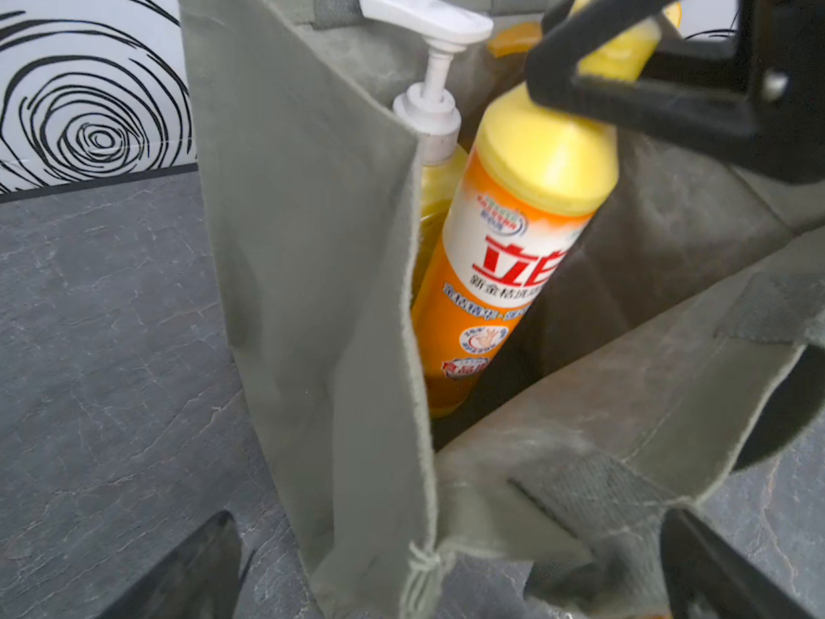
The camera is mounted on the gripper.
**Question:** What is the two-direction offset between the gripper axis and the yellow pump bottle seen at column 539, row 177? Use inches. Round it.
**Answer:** 1 in to the right / 2 in up

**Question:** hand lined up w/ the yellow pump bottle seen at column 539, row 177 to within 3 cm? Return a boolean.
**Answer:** false

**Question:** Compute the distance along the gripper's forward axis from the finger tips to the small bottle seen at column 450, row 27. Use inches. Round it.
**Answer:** 6 in

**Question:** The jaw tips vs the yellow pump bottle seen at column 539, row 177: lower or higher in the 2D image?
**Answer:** lower

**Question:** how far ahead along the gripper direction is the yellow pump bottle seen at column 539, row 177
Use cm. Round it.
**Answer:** 8 cm

